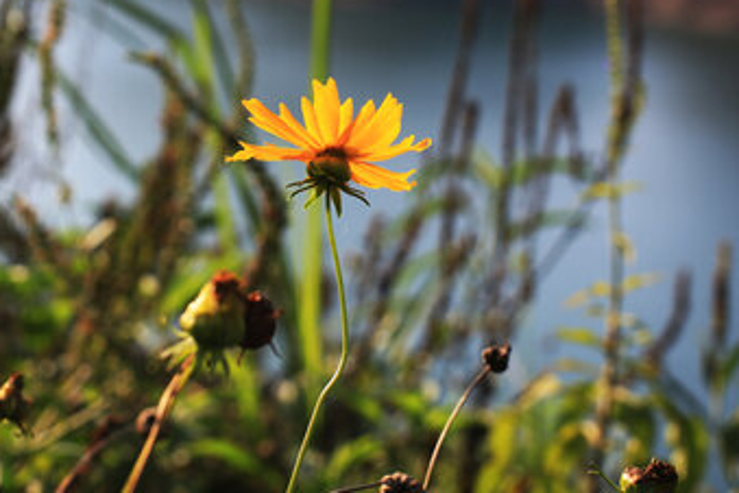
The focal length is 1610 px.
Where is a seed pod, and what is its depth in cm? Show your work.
Location: (216, 315)
Endpoints: (206, 350), (232, 273)
Apparent span = sqrt((232 - 206)**2 + (350 - 273)**2) = 81 px
Actual span ~ 1.9 cm
Depth = focal length * actual span / apparent span = 1610 * 1.9 / 81 = 37.8 cm
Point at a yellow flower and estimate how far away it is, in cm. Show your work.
Location: (334, 140)
Endpoints: (251, 121), (423, 149)
Apparent span = sqrt((423 - 251)**2 + (149 - 121)**2) = 174 px
Actual span ~ 4.2 cm
Depth = focal length * actual span / apparent span = 1610 * 4.2 / 174 = 38.9 cm
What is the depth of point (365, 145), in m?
0.387
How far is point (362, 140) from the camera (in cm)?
38.6
